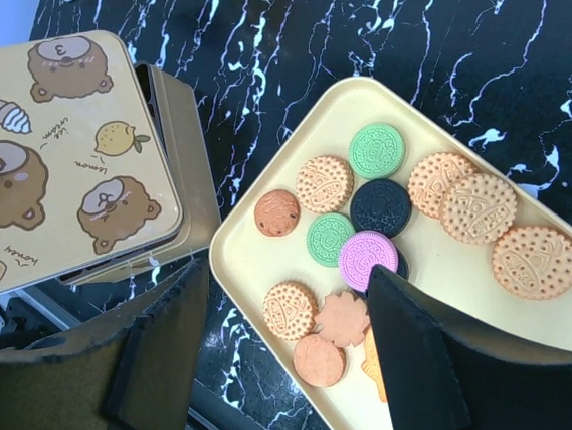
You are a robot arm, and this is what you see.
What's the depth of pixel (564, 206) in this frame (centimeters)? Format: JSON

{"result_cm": 25.2}

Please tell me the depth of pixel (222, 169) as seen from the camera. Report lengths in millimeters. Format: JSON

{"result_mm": 388}

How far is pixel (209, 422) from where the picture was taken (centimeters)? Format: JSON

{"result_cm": 38.4}

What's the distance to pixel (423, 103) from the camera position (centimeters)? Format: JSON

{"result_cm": 30.1}

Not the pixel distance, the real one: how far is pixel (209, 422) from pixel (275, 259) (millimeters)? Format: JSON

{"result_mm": 182}

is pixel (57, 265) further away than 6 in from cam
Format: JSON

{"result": true}

